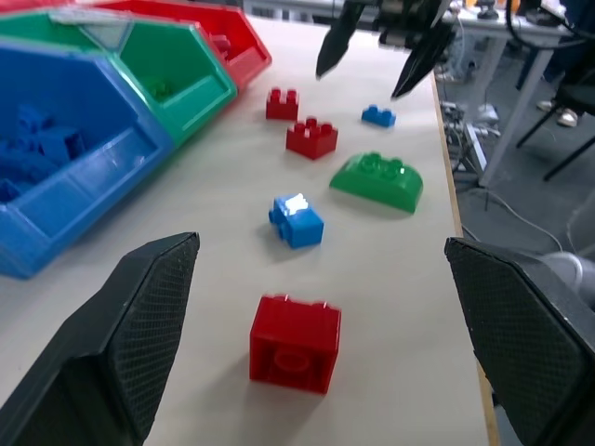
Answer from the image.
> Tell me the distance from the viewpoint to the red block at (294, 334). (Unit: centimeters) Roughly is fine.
About 13 cm from the camera.
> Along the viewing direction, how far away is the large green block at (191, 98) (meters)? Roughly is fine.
0.28 m.
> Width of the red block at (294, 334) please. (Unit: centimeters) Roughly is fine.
Around 3 cm, I'd say.
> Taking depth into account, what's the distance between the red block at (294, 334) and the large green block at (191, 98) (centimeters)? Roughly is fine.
That's roughly 22 cm.
